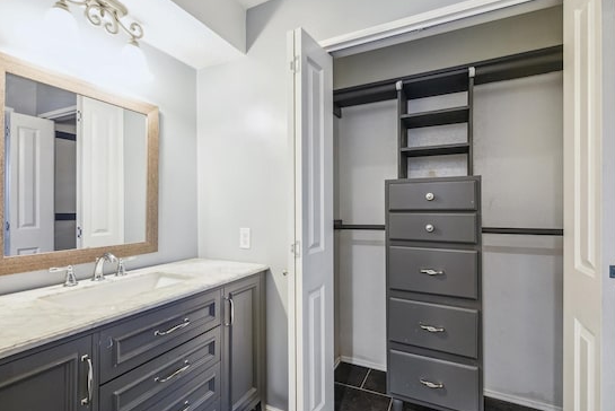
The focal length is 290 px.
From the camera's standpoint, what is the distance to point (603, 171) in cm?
87

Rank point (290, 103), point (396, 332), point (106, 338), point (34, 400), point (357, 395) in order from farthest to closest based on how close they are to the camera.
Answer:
point (357, 395) > point (396, 332) > point (290, 103) > point (106, 338) > point (34, 400)

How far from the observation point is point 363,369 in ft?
7.30

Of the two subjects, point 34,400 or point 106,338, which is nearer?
point 34,400

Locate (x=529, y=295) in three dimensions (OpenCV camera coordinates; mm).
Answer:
(1362, 550, 1738)

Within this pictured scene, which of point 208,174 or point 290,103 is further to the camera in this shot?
point 208,174

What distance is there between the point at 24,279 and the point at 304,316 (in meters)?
1.20

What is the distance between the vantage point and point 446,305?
4.87 ft

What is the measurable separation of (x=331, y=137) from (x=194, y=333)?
3.92ft

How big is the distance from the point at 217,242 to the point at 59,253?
2.67 feet

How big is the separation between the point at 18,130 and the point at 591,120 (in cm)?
221

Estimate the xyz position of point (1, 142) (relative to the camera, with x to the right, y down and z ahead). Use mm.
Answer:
(-1232, -252, 1250)

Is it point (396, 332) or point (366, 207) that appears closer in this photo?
point (396, 332)

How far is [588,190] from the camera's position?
1.00 m

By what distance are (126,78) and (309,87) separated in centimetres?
105

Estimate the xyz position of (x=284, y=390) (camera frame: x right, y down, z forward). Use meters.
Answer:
(-0.13, 1.10, 1.75)

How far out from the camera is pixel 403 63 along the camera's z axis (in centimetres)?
207

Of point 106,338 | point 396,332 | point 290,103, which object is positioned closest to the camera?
point 106,338

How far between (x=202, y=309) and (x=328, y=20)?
5.31 ft

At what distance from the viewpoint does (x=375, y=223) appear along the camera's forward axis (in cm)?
221

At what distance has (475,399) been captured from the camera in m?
1.41

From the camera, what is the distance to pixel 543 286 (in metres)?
1.70

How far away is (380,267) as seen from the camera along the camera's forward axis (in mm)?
2189
